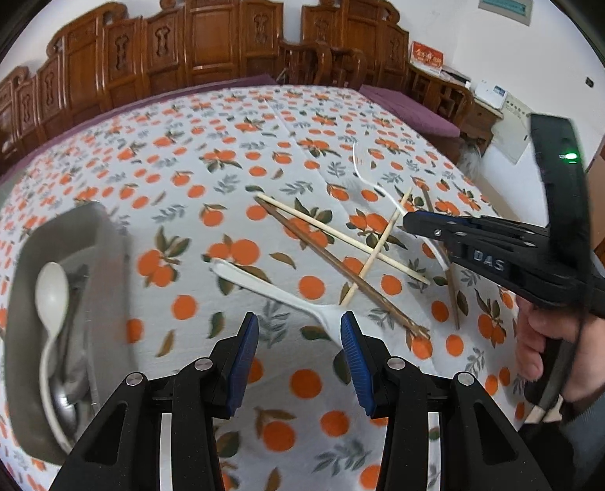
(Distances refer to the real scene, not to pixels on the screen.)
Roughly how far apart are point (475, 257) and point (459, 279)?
0.12m

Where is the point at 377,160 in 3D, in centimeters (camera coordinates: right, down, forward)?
(11.2, -12.7, 33.2)

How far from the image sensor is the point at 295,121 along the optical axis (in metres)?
0.38

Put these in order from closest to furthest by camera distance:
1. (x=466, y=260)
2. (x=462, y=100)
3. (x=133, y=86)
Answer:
1. (x=466, y=260)
2. (x=133, y=86)
3. (x=462, y=100)

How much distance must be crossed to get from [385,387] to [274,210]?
19.7 cm

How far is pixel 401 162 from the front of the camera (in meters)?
0.34

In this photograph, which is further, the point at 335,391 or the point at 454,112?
the point at 454,112

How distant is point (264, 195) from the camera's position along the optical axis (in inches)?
9.60

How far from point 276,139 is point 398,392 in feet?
1.14

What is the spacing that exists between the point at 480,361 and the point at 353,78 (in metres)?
0.84

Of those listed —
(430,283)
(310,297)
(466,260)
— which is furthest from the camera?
(430,283)

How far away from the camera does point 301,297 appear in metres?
0.18

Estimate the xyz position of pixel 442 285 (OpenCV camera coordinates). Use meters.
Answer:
(0.137, 0.038, 0.205)

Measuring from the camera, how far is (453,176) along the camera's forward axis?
35.2 cm

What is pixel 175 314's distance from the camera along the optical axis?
0.522ft

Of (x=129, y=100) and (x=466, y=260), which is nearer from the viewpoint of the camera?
(x=466, y=260)

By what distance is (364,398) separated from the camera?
2.70 inches

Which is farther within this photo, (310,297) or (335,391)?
(310,297)

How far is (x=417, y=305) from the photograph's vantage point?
189mm

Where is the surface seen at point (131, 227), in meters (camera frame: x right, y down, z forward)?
(-0.179, -0.022, 0.205)

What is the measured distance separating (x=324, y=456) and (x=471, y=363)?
149mm

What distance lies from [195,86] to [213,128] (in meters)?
0.89

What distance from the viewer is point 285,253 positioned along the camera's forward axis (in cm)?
20.7
